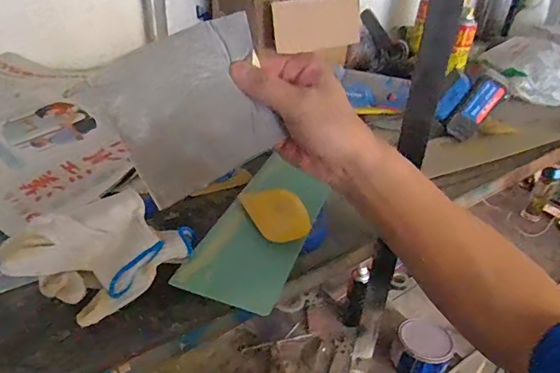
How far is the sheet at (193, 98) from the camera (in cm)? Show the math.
Endpoints: (80, 105), (244, 12)
Physical span ~ 13.2 cm
Span in the image = sqrt((244 - 80)**2 + (105 - 12)**2) = 189 px
Focal length ~ 440 px
Depth = focal length * physical span / span in the image = 440 * 13.2 / 189 = 30.7 cm
